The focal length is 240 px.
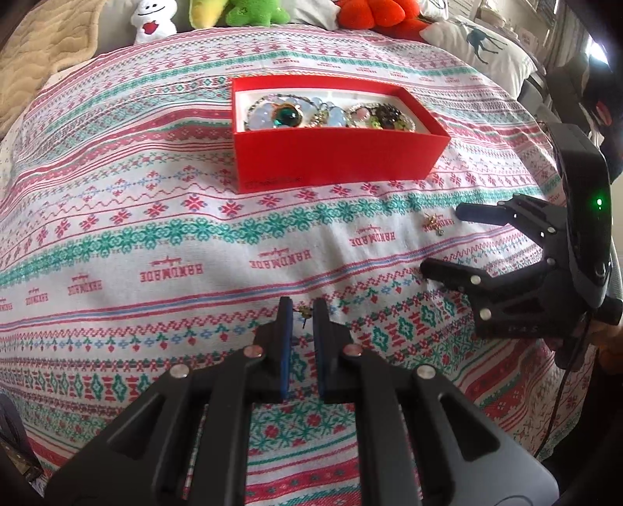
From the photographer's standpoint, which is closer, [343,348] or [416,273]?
[343,348]

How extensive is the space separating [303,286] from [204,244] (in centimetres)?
6.6

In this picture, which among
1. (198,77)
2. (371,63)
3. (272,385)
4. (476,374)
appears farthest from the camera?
(371,63)

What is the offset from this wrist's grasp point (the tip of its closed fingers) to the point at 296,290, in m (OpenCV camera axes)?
(-0.003, -0.008, 0.011)

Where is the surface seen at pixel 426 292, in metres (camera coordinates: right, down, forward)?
(0.087, 0.033, 0.148)

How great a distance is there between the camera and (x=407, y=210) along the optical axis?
18.2 centimetres

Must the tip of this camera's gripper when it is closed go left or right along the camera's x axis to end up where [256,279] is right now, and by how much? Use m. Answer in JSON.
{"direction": "left", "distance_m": 0.027}

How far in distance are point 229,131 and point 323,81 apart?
4.08 inches

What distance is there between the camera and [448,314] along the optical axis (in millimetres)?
142

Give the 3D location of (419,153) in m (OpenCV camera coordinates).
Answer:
(0.099, -0.077, 0.173)

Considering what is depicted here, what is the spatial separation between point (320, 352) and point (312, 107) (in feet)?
0.577

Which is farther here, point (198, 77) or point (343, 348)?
point (198, 77)

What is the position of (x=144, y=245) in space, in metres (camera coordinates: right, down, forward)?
(-0.097, 0.000, 0.126)

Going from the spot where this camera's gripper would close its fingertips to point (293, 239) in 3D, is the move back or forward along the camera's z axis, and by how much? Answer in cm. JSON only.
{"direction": "forward", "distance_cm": 2.7}

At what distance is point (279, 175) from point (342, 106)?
92mm

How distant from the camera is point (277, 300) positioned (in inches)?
5.37

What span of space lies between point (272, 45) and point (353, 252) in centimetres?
36.3

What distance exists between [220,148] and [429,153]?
0.607 feet

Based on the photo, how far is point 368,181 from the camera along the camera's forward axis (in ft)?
0.650

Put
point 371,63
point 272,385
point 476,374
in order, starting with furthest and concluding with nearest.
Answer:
point 371,63
point 476,374
point 272,385

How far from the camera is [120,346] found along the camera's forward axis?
0.102 metres

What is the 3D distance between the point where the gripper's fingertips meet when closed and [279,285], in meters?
0.020

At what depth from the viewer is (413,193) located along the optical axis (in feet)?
0.627

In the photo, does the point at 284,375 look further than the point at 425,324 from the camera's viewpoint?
No

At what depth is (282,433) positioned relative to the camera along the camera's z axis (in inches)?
3.54

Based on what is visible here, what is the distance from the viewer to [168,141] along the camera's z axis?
18.1 centimetres

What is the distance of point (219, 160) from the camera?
187mm
